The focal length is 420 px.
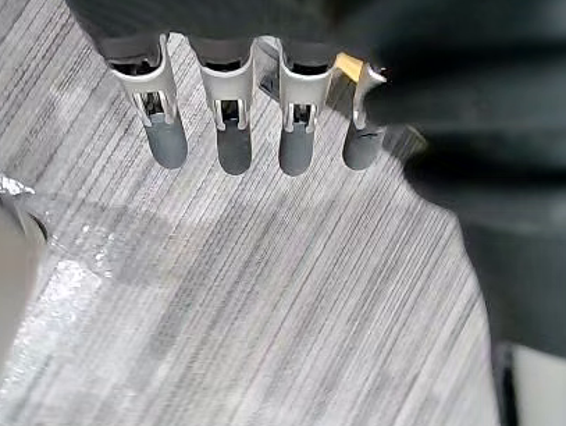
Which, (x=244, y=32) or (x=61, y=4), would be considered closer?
(x=244, y=32)

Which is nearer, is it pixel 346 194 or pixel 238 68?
pixel 238 68

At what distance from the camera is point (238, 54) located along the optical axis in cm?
13.0

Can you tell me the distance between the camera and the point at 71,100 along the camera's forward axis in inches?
20.03

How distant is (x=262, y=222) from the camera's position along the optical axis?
58.6 cm

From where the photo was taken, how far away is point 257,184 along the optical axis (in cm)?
58.3

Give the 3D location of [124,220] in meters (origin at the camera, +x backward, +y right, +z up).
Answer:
(-0.527, -0.203, -0.011)

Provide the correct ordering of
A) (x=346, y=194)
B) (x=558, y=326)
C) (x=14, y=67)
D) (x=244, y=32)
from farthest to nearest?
(x=346, y=194) > (x=14, y=67) > (x=244, y=32) > (x=558, y=326)

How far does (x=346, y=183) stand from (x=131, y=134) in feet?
1.018

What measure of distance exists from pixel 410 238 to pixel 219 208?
31.4cm

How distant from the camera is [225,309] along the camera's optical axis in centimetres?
57.4

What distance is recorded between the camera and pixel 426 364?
2.291 ft

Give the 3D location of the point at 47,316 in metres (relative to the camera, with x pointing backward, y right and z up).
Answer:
(-0.498, -0.291, -0.129)

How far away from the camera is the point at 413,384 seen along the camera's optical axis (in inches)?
27.18

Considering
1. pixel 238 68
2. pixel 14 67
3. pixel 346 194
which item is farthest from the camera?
pixel 346 194

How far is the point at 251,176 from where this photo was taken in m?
0.580

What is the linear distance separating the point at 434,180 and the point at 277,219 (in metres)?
0.527

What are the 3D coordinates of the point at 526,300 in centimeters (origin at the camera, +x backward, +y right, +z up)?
(-6.3, 3.6, -1.3)

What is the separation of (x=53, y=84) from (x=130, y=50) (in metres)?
0.472

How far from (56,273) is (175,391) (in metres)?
0.223

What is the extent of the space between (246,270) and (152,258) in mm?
130

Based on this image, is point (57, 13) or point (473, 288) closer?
point (57, 13)

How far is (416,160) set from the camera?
0.075 m
